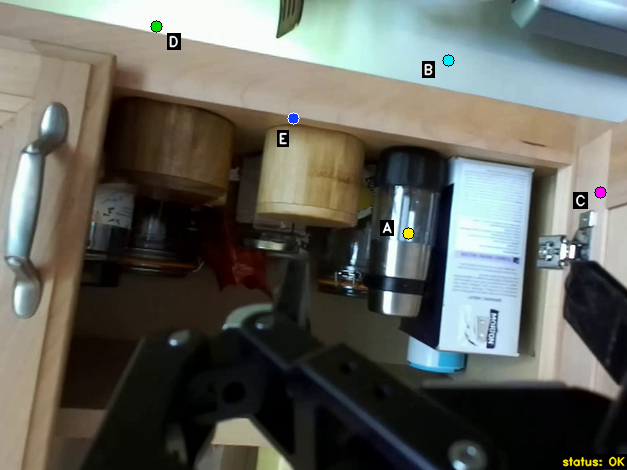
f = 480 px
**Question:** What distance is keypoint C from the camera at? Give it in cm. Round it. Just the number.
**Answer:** 35

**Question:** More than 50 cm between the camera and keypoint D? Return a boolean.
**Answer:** True

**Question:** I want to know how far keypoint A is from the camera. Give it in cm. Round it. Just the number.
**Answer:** 40

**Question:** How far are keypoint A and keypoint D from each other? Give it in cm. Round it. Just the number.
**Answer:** 46

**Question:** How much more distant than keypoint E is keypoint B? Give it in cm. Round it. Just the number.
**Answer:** 35

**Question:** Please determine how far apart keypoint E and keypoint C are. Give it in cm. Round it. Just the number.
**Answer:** 24

